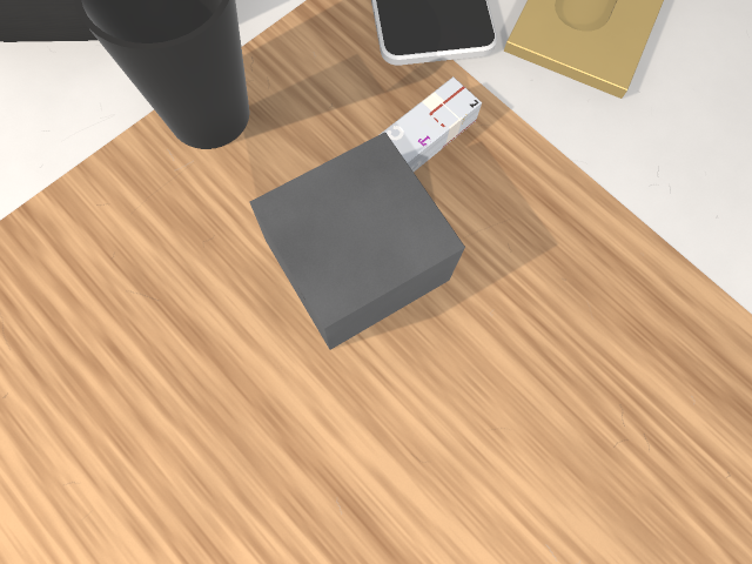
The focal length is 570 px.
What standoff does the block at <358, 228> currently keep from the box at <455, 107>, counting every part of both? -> Roughly 9 mm
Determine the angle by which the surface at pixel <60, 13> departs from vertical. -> Roughly 0 degrees
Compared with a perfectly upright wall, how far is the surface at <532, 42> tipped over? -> Roughly 90 degrees
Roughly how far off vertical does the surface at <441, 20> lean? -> Roughly 90 degrees
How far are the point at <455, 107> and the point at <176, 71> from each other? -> Roughly 150 mm
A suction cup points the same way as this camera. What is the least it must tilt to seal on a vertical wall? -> Roughly 72 degrees
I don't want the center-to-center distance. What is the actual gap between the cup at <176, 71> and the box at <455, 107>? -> Roughly 77 mm
